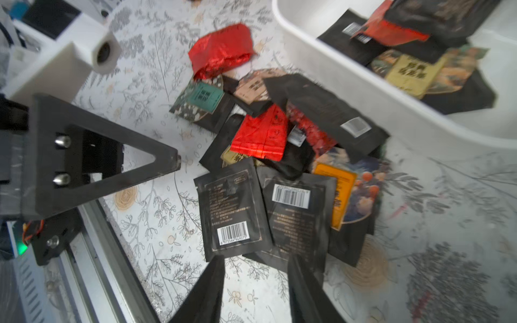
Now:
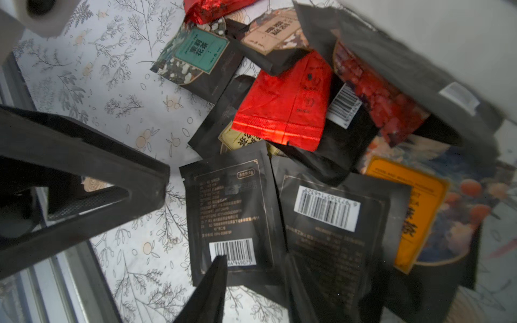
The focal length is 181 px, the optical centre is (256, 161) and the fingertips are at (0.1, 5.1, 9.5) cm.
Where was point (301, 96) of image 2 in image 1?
[271, 129]
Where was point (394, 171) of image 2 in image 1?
[328, 170]
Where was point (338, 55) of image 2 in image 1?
[289, 106]
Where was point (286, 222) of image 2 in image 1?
[267, 208]
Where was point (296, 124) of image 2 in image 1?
[269, 145]
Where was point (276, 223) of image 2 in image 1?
[261, 210]
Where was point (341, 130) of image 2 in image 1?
[296, 147]
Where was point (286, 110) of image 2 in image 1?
[263, 137]
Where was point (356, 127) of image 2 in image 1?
[306, 145]
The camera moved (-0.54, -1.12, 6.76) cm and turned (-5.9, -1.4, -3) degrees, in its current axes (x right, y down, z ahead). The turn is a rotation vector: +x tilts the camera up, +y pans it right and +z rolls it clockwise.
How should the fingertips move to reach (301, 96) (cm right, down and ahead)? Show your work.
Match in image 1: (271, 129)
Lens distortion: small
With the camera's turn undone = (271, 129) rotated by (5.9, 1.4, 3) degrees = (278, 110)
Disparity in x = 278 - 301 = -23 px
Pixels from centre = 278 - 256 = 22 px
Depth = (focal length * move right - pixels from centre * move ahead) / disparity = (181 * (-0.54) - 22 * 6.76) / (-23) = (-97.74 - 148.72) / (-23) = -246.46 / (-23) = 10.7 cm
Right of the camera: about 2.7 cm
Down from the camera: about -3.6 cm
From the fingertips = (right, down, depth) - fingertips = (2.7, -3.6, 10.7) - (0.1, 5.1, 9.5) = (2.6, -8.7, 1.2) cm
Between the fingers? no
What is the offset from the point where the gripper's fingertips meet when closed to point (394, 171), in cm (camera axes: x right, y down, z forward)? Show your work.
Match in image 1: (328, 170)
Lens distortion: small
With the camera's turn undone = (328, 170) rotated by (5.9, 1.4, 3) degrees = (333, 155)
Disparity in x = 333 - 394 = -61 px
Pixels from centre = 333 - 256 = 77 px
Depth = (focal length * move right - pixels from centre * move ahead) / disparity = (181 * (-0.54) - 77 * 6.76) / (-61) = (-97.74 - 520.52) / (-61) = -618.26 / (-61) = 10.1 cm
Right of the camera = (x - centre x) * depth / focal length = (394 - 256) * 10.1 / 181 = 7.7 cm
Down from the camera = (y - centre y) * depth / focal length = (171 - 161) * 10.1 / 181 = 0.6 cm
From the fingertips = (right, down, depth) - fingertips = (7.7, 0.6, 10.1) - (0.1, 5.1, 9.5) = (7.6, -4.5, 0.6) cm
Between the fingers? no
